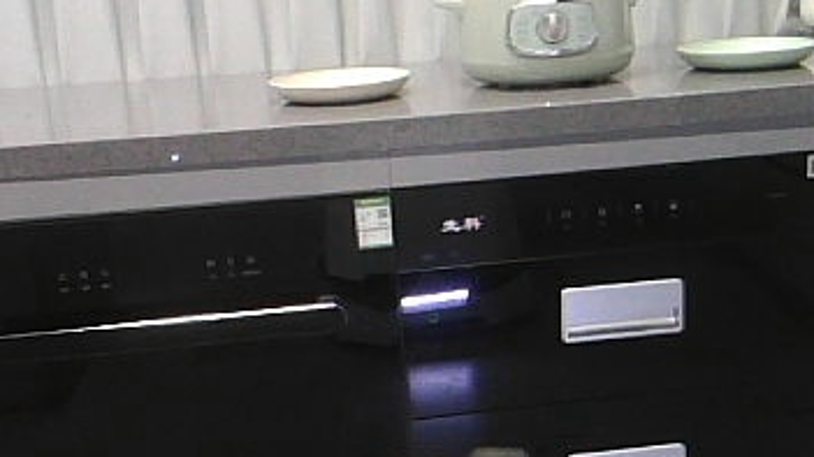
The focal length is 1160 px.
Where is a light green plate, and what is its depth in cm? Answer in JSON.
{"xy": [745, 49], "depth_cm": 159.5}
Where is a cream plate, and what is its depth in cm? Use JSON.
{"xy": [342, 84], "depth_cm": 162.7}
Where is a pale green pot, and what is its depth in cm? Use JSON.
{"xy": [546, 35], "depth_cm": 149.9}
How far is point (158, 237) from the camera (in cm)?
141.0
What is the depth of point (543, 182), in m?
1.455
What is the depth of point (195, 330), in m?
1.422
